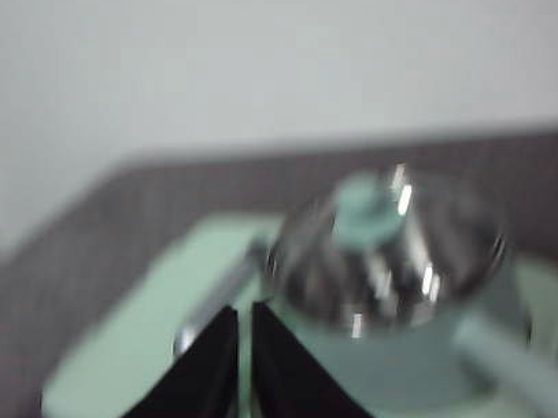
<question>lateral offset of the lid from the gripper fingers?</question>
<answer>10.7 cm to the right.</answer>
<question>how far is the lid in front of gripper along the direction its pointing</question>
<answer>26.4 cm.</answer>
